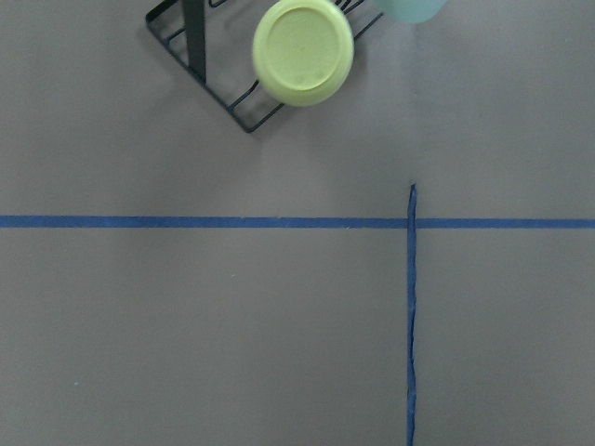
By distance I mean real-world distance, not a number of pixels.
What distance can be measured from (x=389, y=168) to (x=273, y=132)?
0.12 m

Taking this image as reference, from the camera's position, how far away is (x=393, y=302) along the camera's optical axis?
0.43 metres

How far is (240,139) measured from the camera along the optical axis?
1.315ft

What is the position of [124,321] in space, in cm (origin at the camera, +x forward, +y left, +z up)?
(37.7, 15.2, -8.4)

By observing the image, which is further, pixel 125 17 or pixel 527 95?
pixel 527 95

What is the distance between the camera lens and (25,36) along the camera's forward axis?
14.42 inches

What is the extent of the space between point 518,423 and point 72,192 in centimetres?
49.2

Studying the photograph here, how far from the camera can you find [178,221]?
38.8cm

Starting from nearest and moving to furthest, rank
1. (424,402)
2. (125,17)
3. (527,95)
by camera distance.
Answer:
1. (125,17)
2. (424,402)
3. (527,95)

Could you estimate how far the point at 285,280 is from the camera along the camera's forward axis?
407mm

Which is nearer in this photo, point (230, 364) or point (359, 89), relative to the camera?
point (230, 364)

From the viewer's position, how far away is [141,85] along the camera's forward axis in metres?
0.39

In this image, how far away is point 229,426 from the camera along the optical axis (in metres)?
0.39

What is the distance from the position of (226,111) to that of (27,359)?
10.76 inches

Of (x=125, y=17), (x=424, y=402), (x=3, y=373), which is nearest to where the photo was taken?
(x=3, y=373)

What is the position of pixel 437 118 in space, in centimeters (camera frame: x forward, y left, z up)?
(44.2, -14.2, 11.0)

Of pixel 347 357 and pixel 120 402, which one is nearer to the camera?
pixel 120 402

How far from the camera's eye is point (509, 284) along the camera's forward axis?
1.490 feet

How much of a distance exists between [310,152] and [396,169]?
0.291 feet

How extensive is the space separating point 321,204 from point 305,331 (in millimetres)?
121

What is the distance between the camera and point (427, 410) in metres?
0.43

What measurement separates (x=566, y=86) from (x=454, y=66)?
138 mm

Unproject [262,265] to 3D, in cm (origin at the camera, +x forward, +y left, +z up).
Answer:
(40.3, 3.3, -3.7)
